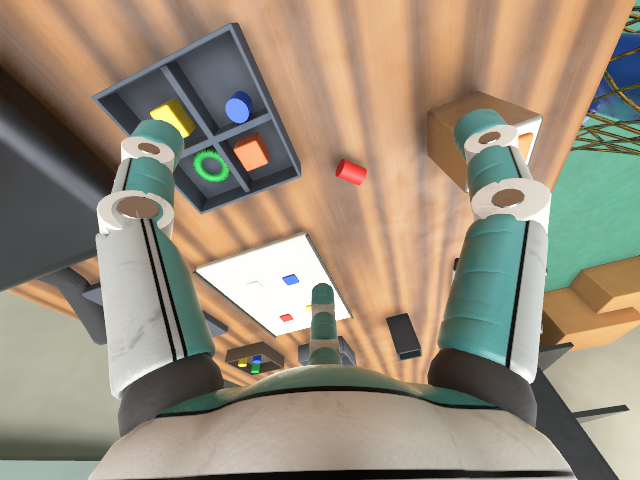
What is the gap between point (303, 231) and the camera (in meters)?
0.316

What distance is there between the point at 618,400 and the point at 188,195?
389.1cm

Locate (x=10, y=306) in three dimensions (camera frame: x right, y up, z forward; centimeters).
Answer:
(-144.0, -30.9, 106.6)

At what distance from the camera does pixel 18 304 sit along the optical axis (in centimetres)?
109.1

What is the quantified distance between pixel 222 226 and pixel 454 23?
307 millimetres

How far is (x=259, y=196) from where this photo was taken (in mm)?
276

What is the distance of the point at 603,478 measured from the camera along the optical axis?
1.313 metres

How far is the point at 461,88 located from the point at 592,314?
3106mm

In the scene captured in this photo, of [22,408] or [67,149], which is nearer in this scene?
[67,149]

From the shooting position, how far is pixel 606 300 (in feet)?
6.374

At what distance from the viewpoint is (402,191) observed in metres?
0.289

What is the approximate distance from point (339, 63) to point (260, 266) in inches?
10.45

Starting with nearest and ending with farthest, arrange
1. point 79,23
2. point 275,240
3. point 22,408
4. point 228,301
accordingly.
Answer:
point 79,23 → point 275,240 → point 228,301 → point 22,408

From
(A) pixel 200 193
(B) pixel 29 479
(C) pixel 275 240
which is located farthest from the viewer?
(B) pixel 29 479

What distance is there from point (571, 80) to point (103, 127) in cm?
44.2

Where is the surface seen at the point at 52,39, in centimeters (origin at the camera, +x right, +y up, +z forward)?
(-19.7, 14.8, 16.9)

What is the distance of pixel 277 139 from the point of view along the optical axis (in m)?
0.228

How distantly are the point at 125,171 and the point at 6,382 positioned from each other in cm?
170.8

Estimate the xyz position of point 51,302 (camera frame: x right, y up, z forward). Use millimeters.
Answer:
(-446, -104, 380)

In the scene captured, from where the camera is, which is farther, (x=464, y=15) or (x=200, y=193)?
(x=200, y=193)

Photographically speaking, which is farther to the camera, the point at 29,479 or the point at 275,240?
the point at 29,479

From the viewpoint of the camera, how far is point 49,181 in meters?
0.191

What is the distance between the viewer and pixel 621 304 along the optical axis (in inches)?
77.75
